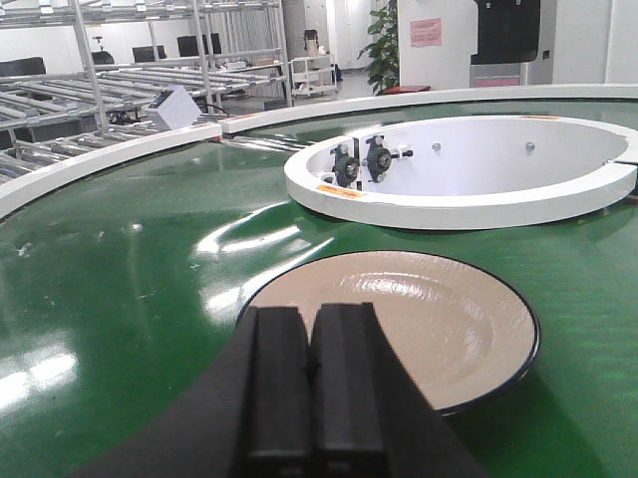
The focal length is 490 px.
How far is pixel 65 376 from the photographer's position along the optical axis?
1.340ft

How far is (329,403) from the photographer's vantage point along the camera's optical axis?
0.277ft

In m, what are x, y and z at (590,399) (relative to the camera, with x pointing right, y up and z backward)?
(0.189, -0.123, -0.330)

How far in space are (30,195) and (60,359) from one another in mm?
603

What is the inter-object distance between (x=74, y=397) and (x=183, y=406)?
1.172ft

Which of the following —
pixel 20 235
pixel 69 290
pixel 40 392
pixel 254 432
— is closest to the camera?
pixel 254 432

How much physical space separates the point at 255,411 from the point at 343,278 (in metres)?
0.361

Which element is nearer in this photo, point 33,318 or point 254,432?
point 254,432

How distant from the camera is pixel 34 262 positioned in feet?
2.115

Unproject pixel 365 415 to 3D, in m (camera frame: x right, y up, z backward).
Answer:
(0.010, -0.033, -0.081)

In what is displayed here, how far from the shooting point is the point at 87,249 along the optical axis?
0.672m

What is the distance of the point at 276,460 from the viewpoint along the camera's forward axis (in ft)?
0.250

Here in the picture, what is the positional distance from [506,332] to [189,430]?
1.059ft

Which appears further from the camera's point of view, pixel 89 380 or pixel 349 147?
pixel 349 147

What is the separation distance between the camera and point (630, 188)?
25.64 inches

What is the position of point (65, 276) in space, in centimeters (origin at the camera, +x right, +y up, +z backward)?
(-29.2, -7.2, -59.7)

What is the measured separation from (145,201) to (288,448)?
32.98 inches

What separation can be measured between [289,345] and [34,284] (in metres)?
0.579

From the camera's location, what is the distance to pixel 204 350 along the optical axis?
1.396 feet

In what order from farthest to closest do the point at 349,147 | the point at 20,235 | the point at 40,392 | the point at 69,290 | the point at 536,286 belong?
the point at 349,147
the point at 20,235
the point at 69,290
the point at 536,286
the point at 40,392

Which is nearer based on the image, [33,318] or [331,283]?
[331,283]

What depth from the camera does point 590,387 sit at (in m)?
0.340

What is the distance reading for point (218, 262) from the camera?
592 millimetres
